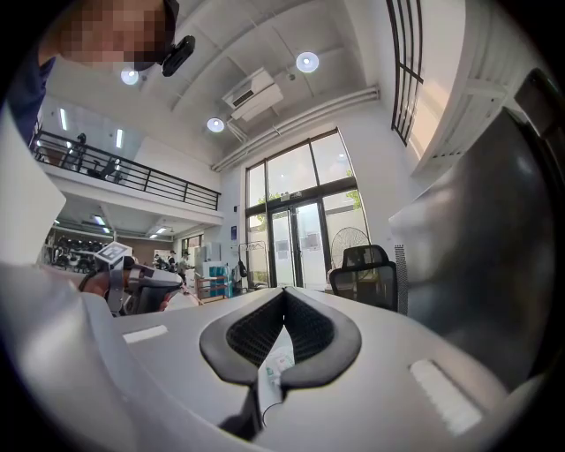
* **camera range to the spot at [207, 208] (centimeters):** 438
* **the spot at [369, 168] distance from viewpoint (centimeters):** 250
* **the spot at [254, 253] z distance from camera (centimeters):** 396
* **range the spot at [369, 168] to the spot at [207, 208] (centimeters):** 501
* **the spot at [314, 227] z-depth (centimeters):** 325
